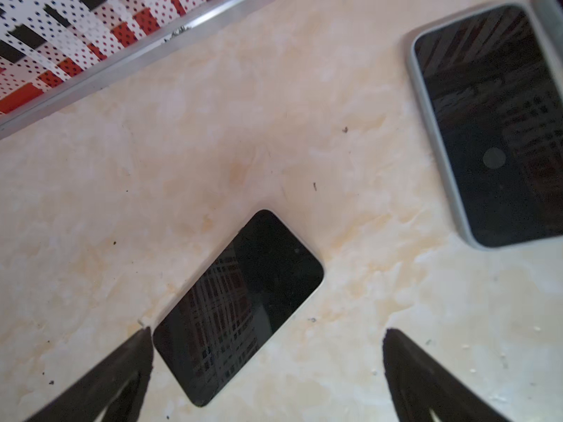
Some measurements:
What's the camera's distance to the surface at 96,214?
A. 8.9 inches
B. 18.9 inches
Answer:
A.
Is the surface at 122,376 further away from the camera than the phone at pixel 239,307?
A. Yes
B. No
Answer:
B.
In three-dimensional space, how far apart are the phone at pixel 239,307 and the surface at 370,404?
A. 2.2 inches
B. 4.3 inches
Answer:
B.
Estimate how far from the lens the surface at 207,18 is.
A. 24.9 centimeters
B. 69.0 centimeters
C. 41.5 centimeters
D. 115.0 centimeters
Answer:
A.
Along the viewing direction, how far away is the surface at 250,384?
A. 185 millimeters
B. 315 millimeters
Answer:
A.
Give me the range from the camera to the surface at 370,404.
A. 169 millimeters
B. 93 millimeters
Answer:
A.
